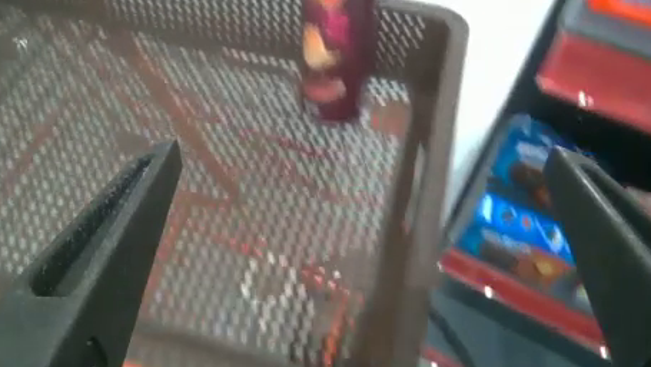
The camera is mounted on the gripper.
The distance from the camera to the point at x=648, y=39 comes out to 0.320 meters.
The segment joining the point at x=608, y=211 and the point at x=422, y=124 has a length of 0.341 meters.
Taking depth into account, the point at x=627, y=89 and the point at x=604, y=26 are 0.047 meters apart.
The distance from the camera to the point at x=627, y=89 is 0.324 meters.
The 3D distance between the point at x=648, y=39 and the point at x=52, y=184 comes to 0.481 meters.
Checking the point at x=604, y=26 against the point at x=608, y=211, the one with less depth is the point at x=608, y=211.
